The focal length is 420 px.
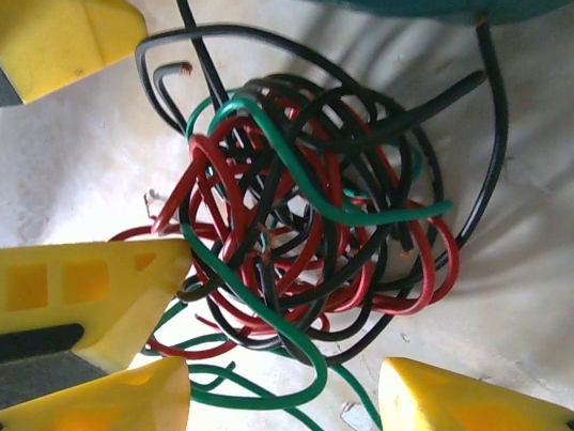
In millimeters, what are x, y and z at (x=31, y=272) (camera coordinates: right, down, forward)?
(-57, 13, 92)

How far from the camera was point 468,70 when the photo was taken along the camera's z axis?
133 millimetres

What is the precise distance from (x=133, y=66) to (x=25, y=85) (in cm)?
7.5

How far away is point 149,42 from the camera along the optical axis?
0.159 metres

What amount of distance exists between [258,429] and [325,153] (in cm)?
16.0

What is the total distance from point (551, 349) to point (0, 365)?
14.6 centimetres

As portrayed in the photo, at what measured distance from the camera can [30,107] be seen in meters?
0.309

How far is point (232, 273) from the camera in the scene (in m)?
0.105

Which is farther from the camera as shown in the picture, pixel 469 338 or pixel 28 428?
pixel 469 338

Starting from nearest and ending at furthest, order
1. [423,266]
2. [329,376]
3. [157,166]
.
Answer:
[423,266] < [329,376] < [157,166]

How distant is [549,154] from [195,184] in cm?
10.5

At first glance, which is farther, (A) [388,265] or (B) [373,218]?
(A) [388,265]

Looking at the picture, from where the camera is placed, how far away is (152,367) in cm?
8.3

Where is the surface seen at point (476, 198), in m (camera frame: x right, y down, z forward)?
(0.061, -0.005, 0.136)

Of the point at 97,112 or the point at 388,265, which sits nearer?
the point at 388,265

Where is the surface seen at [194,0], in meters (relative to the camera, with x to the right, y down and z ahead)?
(-0.044, -0.102, 0.199)

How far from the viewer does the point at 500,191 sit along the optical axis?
0.432 feet

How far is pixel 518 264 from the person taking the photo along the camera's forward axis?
0.131 m

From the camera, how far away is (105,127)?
25.5 cm

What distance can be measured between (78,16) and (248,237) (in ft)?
0.361

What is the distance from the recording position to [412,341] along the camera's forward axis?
155mm

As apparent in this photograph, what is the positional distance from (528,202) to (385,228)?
47 mm

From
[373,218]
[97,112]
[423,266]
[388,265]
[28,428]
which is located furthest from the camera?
[97,112]
